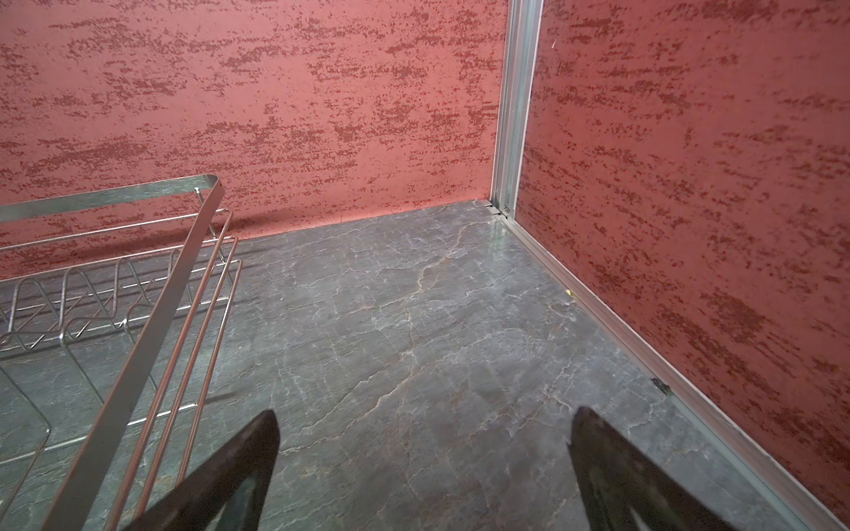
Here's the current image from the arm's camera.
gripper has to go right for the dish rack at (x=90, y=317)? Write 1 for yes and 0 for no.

0

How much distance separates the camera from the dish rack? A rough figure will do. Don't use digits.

thirty centimetres

